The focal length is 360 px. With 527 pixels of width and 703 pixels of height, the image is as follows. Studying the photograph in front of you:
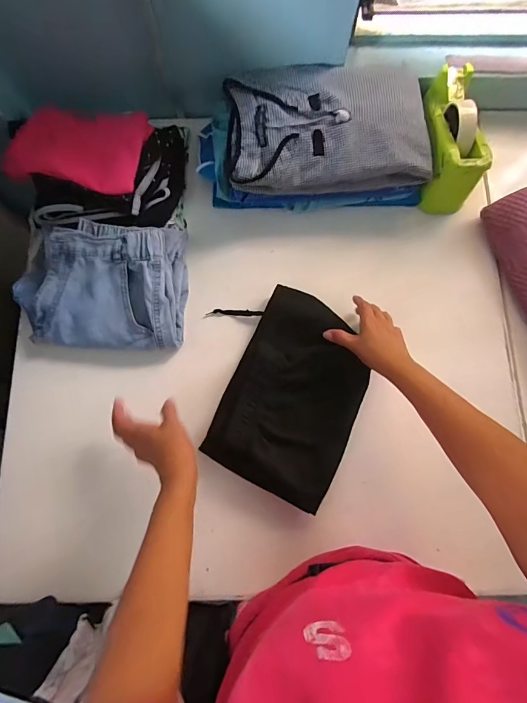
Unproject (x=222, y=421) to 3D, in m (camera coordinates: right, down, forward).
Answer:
(-0.058, 0.100, 0.520)

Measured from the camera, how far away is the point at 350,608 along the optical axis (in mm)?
284

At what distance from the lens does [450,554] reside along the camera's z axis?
1.649 ft

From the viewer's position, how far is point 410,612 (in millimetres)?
270

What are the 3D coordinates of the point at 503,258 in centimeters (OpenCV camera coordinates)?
(38.6, -15.0, 57.1)

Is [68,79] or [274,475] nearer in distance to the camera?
[274,475]

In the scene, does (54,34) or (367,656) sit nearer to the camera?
(367,656)

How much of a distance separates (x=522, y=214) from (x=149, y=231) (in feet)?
1.88

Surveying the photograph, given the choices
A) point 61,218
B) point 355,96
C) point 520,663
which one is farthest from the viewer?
point 61,218

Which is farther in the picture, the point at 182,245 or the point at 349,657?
the point at 182,245

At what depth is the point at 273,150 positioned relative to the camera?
535 mm

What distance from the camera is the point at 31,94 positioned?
586mm

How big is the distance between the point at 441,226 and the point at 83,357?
63.5 centimetres

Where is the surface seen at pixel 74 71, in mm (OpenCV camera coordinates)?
(-298, -444, 567)

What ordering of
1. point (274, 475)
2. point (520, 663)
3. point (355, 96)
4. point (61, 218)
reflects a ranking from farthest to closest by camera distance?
point (61, 218), point (355, 96), point (274, 475), point (520, 663)

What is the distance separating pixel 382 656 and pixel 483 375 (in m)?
0.48

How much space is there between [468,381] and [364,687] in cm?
50.8

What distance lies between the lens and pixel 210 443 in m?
0.53

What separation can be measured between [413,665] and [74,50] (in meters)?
0.81

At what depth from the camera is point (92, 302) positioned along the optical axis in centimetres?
54.8

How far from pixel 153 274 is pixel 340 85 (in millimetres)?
410

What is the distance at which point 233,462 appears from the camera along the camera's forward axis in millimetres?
514

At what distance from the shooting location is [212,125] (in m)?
0.60
